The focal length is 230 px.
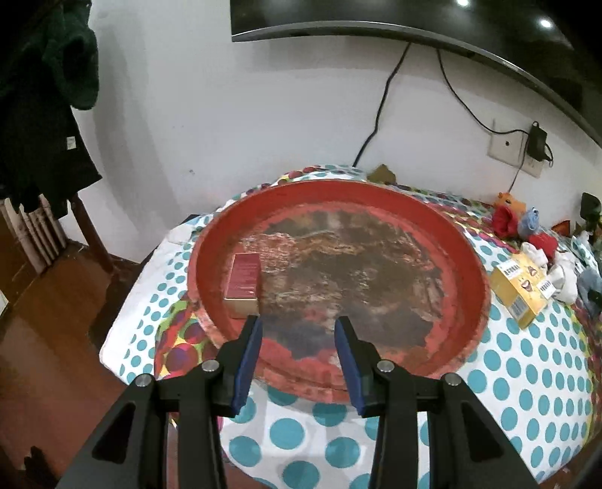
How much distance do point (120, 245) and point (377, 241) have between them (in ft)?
4.245

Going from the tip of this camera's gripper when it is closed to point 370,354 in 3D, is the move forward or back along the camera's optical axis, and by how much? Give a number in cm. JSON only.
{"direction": "back", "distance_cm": 4.6}

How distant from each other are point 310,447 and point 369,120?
1.632 feet

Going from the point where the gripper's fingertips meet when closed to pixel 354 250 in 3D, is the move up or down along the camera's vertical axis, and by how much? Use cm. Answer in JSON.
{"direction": "up", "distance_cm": 4.6}

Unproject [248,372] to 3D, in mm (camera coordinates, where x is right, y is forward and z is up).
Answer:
(-20, 85, -46)

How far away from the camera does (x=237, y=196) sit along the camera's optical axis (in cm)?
53.6

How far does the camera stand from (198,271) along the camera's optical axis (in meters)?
0.206

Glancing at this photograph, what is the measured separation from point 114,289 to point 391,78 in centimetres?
117.1

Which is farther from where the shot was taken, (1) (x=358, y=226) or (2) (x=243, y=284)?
(1) (x=358, y=226)

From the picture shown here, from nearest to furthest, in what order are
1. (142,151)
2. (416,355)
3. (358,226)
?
(416,355) → (358,226) → (142,151)

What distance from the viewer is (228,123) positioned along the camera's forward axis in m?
0.460

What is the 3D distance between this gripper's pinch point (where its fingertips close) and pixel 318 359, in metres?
0.065

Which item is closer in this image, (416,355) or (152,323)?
(416,355)

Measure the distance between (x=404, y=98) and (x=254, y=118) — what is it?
12.58 inches

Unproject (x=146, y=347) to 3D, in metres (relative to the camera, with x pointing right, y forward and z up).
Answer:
(-0.266, 0.325, -0.155)

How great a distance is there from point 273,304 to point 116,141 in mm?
866

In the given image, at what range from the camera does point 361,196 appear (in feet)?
1.159

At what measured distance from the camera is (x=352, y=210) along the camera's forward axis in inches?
13.74

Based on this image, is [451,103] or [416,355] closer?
[416,355]

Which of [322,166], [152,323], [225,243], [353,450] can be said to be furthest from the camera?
[322,166]

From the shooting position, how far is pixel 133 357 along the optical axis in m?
0.306

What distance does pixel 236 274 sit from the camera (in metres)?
0.209

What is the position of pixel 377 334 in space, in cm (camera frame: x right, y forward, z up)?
(7.1, 18.8, -6.6)

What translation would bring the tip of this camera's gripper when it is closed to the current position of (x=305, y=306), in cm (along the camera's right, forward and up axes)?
(0.8, 8.5, -1.0)

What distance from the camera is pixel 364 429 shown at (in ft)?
0.416

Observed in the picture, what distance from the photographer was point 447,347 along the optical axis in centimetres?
16.5

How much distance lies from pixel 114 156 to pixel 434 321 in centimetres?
103.5
